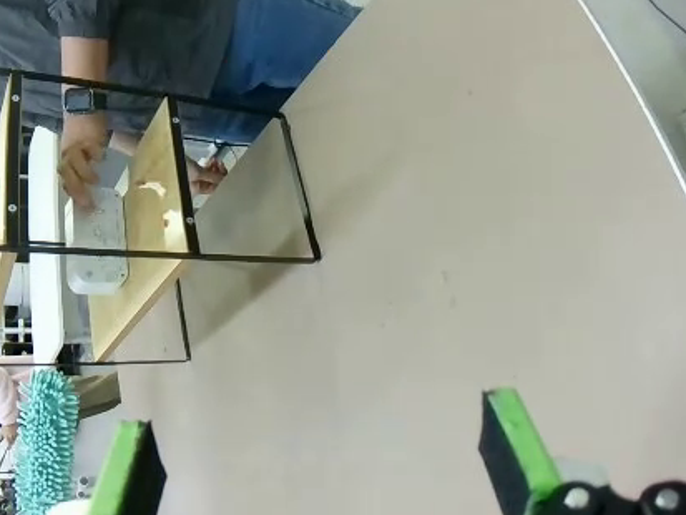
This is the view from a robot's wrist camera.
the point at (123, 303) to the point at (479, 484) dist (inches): 19.3
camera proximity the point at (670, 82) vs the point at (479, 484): point at (479, 484)
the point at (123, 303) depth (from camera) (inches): 28.7
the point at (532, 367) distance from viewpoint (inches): 17.6
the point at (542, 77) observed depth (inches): 17.3
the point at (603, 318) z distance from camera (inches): 15.7
